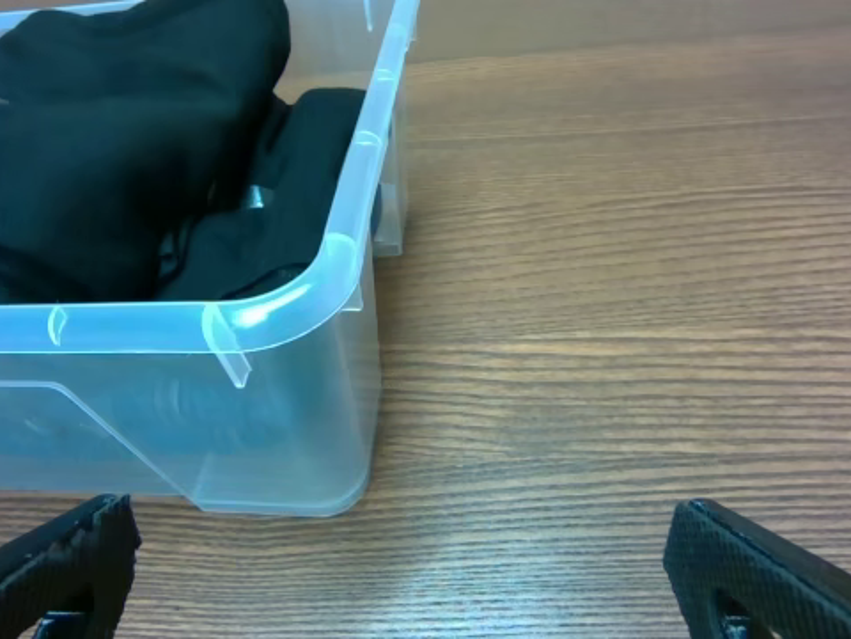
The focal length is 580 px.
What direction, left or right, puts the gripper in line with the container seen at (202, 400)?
Going by the photo, left.
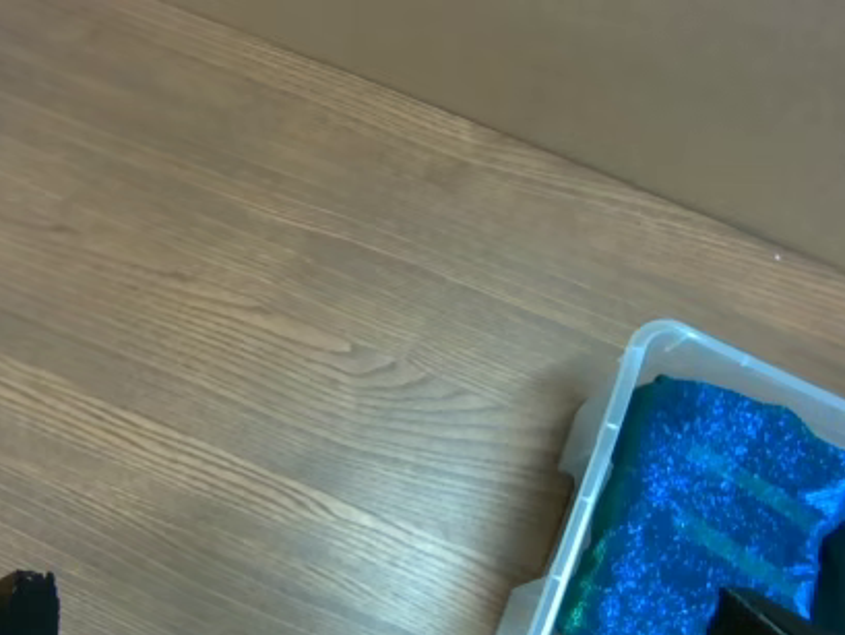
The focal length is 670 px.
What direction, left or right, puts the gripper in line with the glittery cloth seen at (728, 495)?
Going by the photo, right.
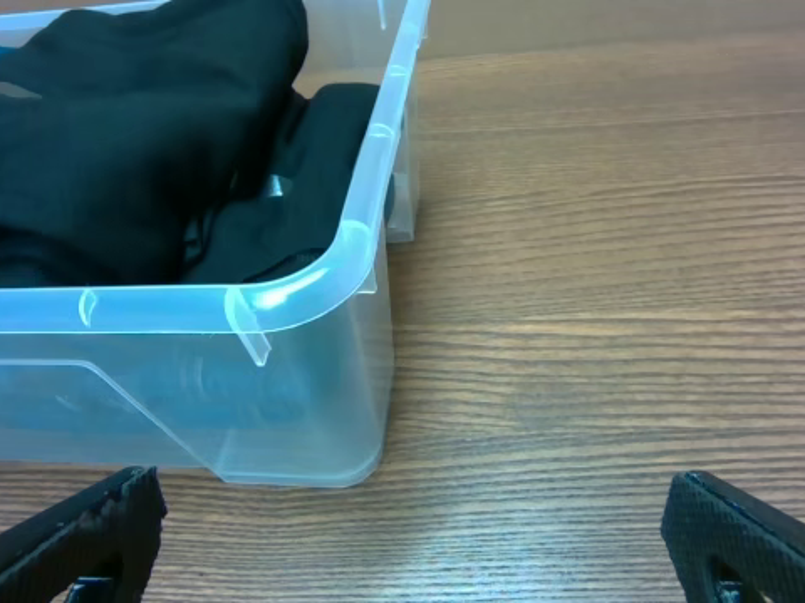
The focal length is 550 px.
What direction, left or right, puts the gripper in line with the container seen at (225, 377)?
Going by the photo, left.
